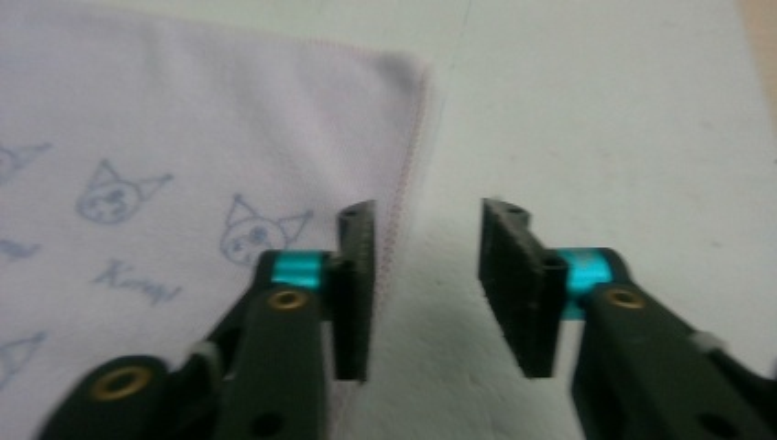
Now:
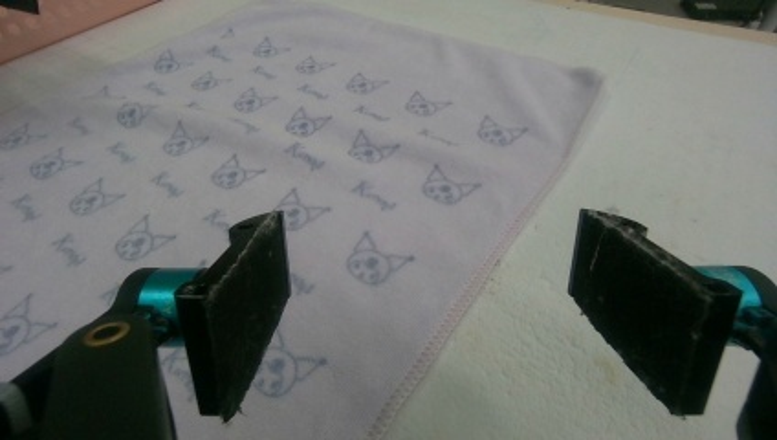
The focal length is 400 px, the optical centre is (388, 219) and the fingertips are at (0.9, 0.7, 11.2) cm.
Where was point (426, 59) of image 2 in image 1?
[127, 77]
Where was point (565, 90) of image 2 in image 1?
[373, 104]
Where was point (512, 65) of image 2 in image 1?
[279, 65]
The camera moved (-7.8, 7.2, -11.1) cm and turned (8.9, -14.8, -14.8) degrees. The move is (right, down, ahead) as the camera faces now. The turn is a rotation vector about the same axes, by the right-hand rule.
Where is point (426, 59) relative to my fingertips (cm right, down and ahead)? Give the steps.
In image 1: (127, 77)
Lens distortion: small
With the camera's turn undone = (127, 77) rotated by (-8.9, 14.8, 14.8) degrees = (292, 115)
Shift in x = 292 − 426 = -134 px
Pixels from centre = 292 − 388 = -96 px
Depth = (focal length × move right − pixels from centre × move ahead) ÷ shift = (400 × (-7.8) − (-96) × (-11.1)) ÷ (-134) = (-3120 − 1065.6) ÷ (-134) = -4185.6 ÷ (-134) = 31.2 cm
Right of the camera = (x − centre x) × depth ÷ focal length = (426 − 388) × 31.2 ÷ 400 = 3.0 cm
Down from the camera = (y − centre y) × depth ÷ focal length = (59 − 219) × 31.2 ÷ 400 = -12.5 cm
From the fingertips = (right, down, depth) − fingertips = (3.0, -12.5, 31.2) − (0.9, 0.7, 11.2) = (2.1, -13.2, 20.0) cm
Between the fingers? no
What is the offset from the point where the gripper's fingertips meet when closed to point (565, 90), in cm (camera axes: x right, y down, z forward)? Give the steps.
In image 1: (373, 104)
Lens distortion: small
With the camera's turn undone = (373, 104) rotated by (-8.9, 14.8, 14.8) degrees = (498, 179)
Shift in y = 179 − 90 = 89 px
Pixels from centre = 179 − 219 = -40 px
Depth = (focal length × move down − pixels from centre × move ahead) ÷ shift = (400 × 7.2 − (-40) × (-11.1)) ÷ 89 = (2880 − 444) ÷ 89 = 2436 ÷ 89 = 27.4 cm
Right of the camera = (x − centre x) × depth ÷ focal length = (565 − 388) × 27.4 ÷ 400 = 12.1 cm
Down from the camera = (y − centre y) × depth ÷ focal length = (90 − 219) × 27.4 ÷ 400 = -8.8 cm
From the fingertips = (right, down, depth) − fingertips = (12.1, -8.8, 27.4) − (0.9, 0.7, 11.2) = (11.2, -9.5, 16.2) cm
Between the fingers? no
